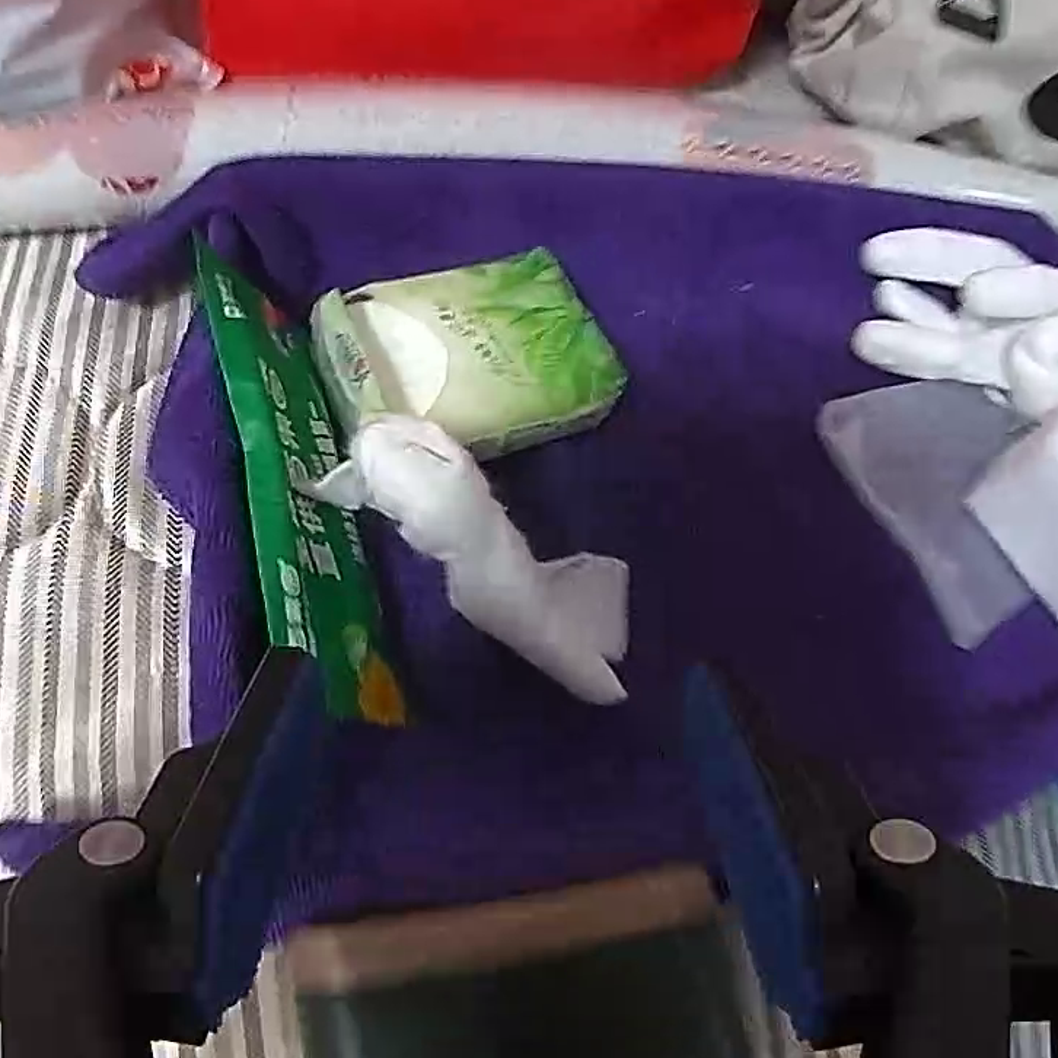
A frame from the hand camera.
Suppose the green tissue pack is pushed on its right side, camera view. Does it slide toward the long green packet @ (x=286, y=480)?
Yes
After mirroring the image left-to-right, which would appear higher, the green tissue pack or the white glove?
The green tissue pack
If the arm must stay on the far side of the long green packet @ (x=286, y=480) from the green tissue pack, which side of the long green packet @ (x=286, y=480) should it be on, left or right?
Left
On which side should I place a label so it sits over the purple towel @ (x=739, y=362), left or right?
Right
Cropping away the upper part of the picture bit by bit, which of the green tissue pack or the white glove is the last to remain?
The white glove
